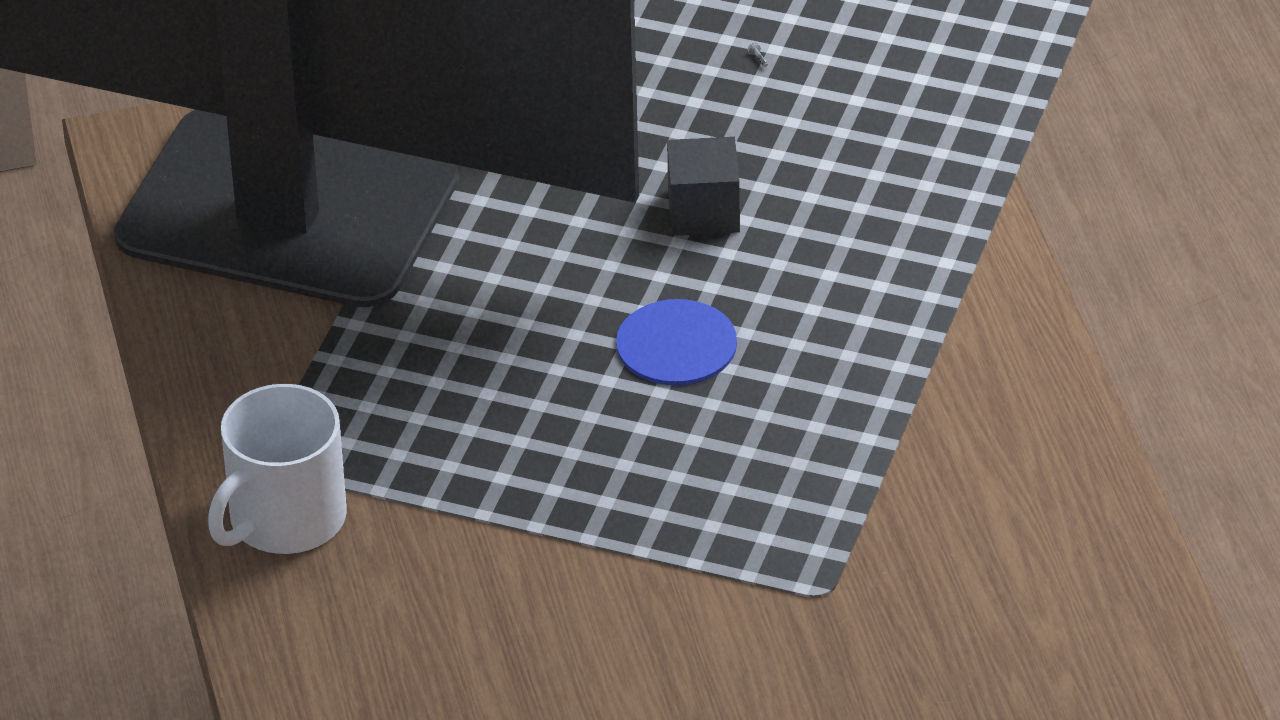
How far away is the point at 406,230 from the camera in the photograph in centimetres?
375.9

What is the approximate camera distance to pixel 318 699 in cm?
343.8

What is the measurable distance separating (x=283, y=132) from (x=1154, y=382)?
3.914 feet

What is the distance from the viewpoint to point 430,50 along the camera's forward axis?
3633mm

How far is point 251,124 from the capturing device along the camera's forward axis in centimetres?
370.3

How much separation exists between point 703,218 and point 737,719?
479 millimetres

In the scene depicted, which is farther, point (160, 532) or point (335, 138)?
point (160, 532)

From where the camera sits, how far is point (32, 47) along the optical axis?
3763 millimetres

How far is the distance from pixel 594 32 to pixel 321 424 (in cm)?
32.9

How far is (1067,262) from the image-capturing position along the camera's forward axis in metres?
4.754

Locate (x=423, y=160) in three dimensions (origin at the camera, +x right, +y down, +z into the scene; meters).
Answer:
(-0.159, -0.147, 3.815)

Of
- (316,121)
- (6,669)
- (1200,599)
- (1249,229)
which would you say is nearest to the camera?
(1200,599)

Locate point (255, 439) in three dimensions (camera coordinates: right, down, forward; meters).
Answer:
(-0.264, 0.055, 3.558)

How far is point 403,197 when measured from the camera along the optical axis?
3.785m

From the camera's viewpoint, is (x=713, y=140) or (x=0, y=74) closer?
(x=713, y=140)

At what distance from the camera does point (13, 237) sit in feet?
15.771

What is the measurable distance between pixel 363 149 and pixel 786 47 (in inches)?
13.31
